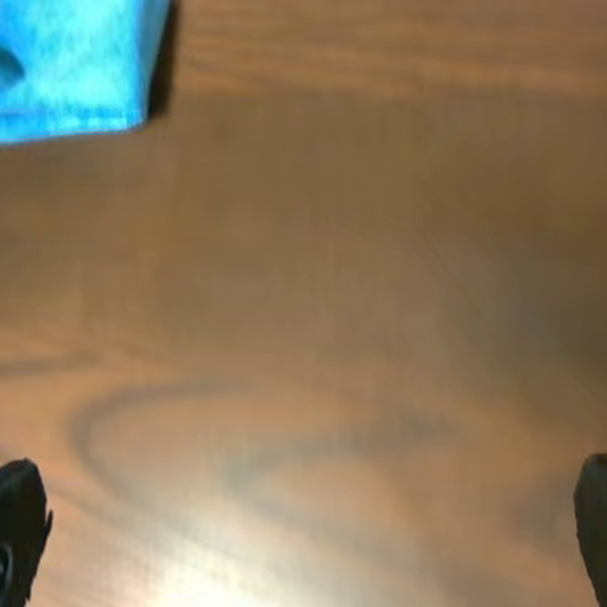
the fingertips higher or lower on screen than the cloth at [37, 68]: lower
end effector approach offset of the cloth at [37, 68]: 30.6 centimeters
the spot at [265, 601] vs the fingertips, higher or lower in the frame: lower
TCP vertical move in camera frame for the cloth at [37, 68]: up
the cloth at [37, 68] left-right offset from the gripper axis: left by 17.1 centimeters
